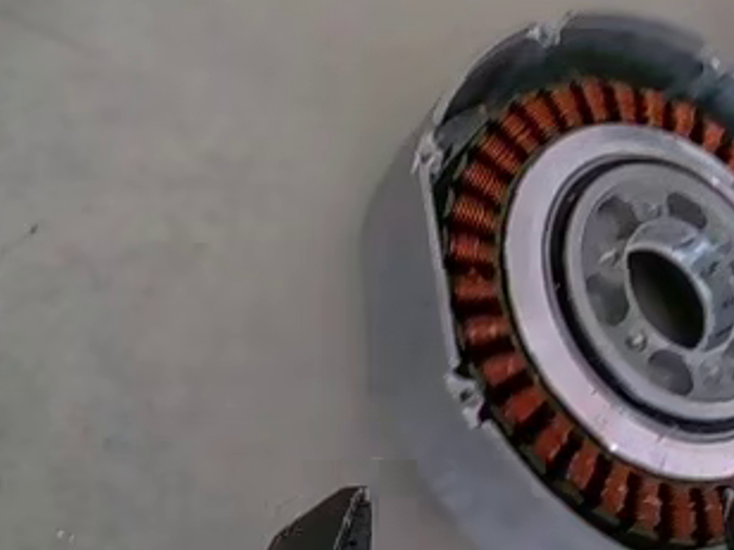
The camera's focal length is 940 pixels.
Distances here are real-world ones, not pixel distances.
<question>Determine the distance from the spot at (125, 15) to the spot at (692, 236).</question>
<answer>It comes to 9.5 centimetres.</answer>
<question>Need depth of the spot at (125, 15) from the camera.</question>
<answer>Its depth is about 15.4 centimetres.</answer>
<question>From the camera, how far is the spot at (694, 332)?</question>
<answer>I'd estimate 14.5 centimetres.</answer>
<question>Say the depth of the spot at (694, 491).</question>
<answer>It's roughly 13.2 centimetres from the lens.</answer>
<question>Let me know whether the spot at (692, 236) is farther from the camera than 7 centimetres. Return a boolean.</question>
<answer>true</answer>
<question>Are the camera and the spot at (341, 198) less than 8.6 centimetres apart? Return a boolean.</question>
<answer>false</answer>
